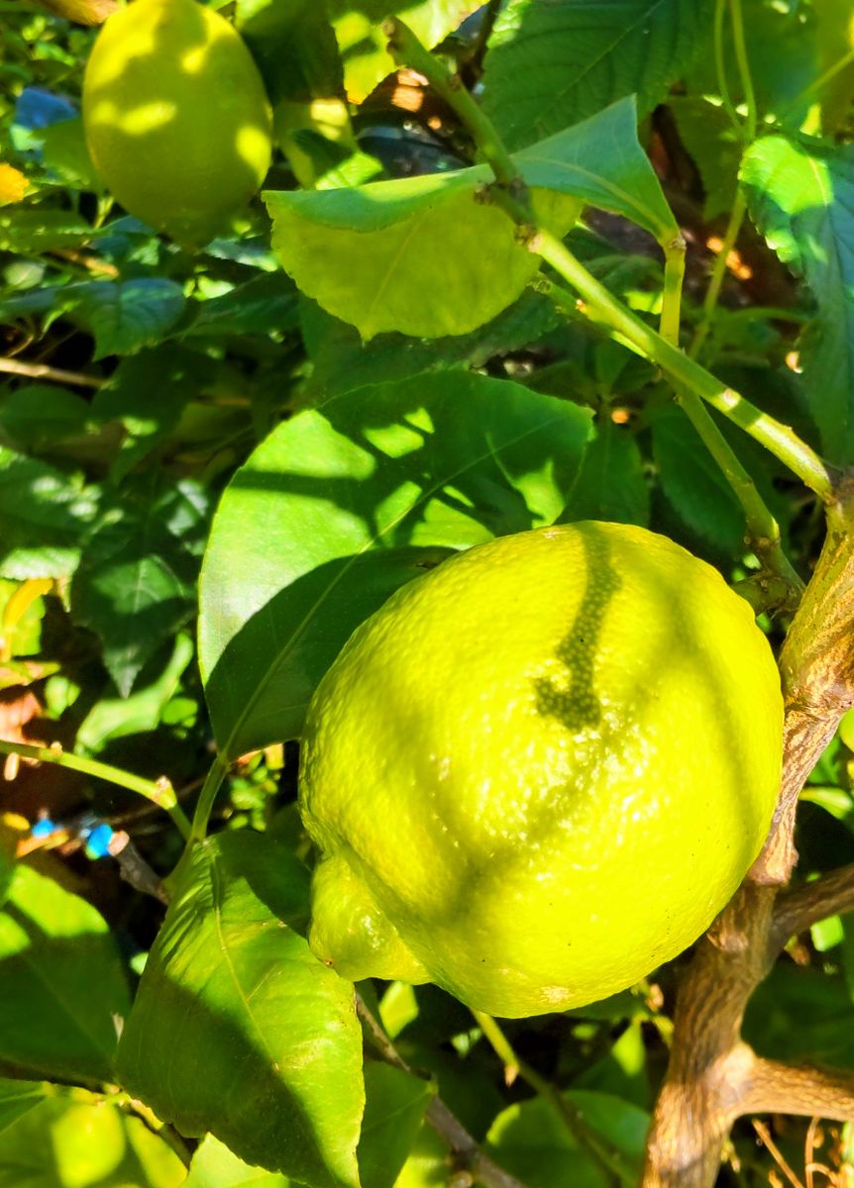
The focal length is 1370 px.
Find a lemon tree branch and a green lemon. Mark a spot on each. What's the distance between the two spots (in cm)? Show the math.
Lemon tree branch: at (593, 289), depth ~ 19.1 cm
Green lemon: at (539, 767), depth ~ 20.1 cm
Offset in the image plane ~ 6.8 cm
Depth offset = 20.1 - 19.1 = 1.0 cm
Straight-line distance = sqrt(offset in the image plane**2 + depth offset**2) = sqrt(6.8**2 + 1.0**2) = 6.9 cm
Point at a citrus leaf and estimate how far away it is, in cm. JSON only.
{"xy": [454, 231], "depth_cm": 20.9}
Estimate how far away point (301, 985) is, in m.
0.234
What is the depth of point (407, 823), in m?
0.204
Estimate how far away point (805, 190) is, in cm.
25.1
